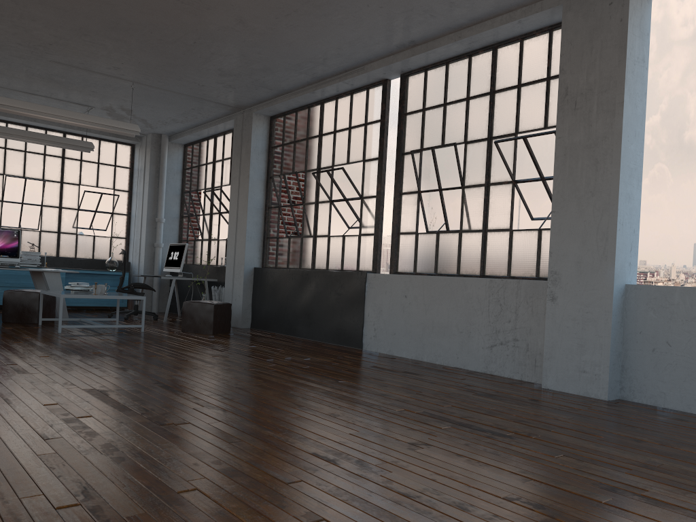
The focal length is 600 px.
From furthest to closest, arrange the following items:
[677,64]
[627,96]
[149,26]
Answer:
[677,64] > [149,26] > [627,96]

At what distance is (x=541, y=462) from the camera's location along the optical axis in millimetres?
2812

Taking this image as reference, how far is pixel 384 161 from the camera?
23.1 feet

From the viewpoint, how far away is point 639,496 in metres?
2.42

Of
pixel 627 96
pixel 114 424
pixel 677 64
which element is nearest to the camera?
pixel 114 424

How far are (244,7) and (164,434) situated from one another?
4.20 m

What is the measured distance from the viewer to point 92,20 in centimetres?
605

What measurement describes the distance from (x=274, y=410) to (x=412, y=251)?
11.2 ft

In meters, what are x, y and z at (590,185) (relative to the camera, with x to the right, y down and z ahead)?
(1.89, -0.72, 4.71)

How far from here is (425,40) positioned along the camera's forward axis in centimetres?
610

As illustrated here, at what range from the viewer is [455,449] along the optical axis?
2.95 m

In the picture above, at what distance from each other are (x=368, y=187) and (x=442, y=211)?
1.18 m

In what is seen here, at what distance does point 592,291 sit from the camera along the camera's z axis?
4.66 m

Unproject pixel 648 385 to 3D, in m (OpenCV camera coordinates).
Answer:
(2.23, 0.80, 4.47)

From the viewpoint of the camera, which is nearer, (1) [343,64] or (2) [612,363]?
(2) [612,363]

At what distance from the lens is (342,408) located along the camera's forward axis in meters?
3.73

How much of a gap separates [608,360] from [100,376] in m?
3.75

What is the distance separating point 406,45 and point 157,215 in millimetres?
6420

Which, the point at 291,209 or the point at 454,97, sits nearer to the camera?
the point at 454,97

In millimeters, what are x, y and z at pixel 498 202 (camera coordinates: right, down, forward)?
(1442, -724, 5771)

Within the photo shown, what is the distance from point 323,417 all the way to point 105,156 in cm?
950

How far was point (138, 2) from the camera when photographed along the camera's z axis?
18.3 feet

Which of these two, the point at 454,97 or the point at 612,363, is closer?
the point at 612,363
